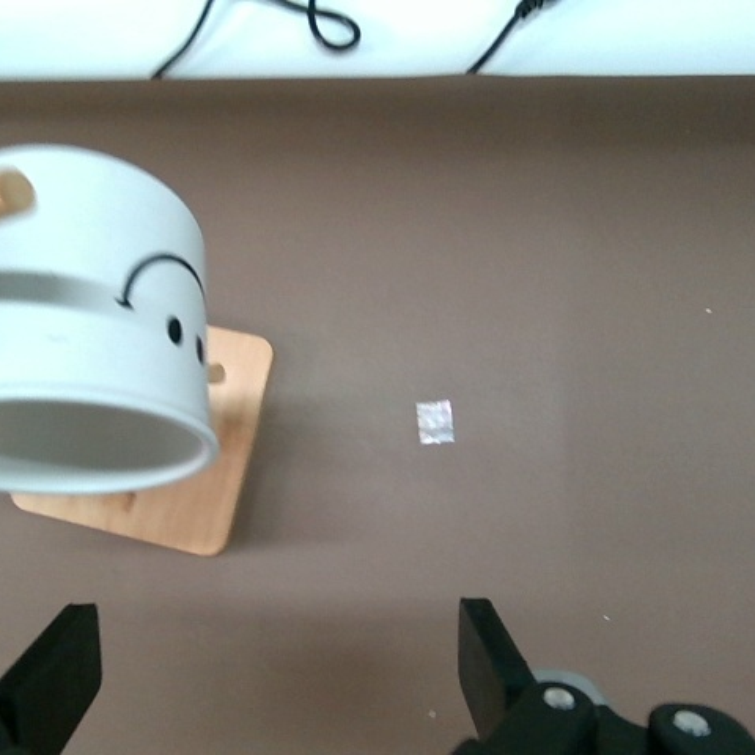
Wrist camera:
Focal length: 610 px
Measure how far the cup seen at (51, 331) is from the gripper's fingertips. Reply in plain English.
Right now, the cup seen at (51, 331) is 0.096 m from the gripper tips.
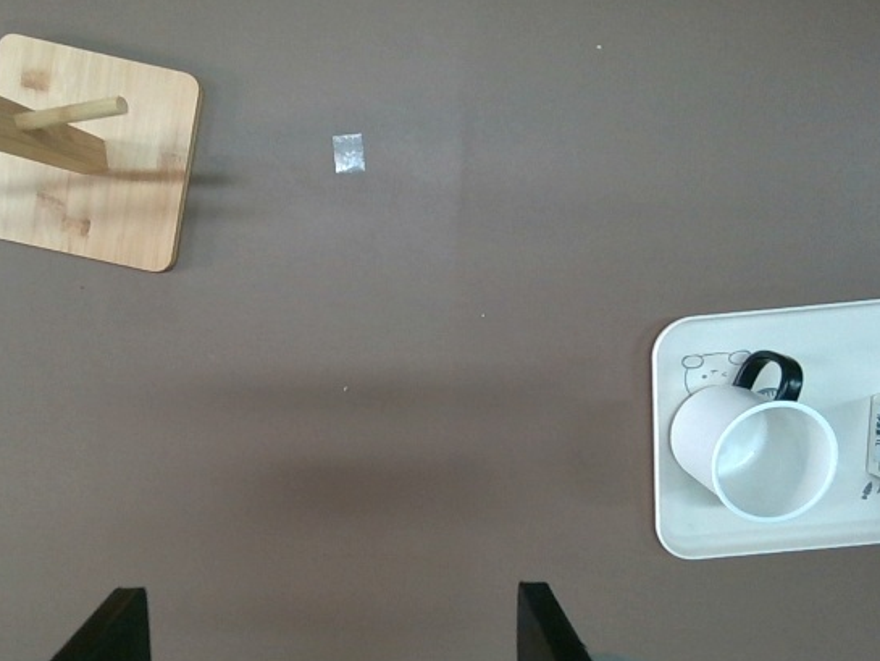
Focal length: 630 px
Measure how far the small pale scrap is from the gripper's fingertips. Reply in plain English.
Right now, the small pale scrap is 0.417 m from the gripper tips.
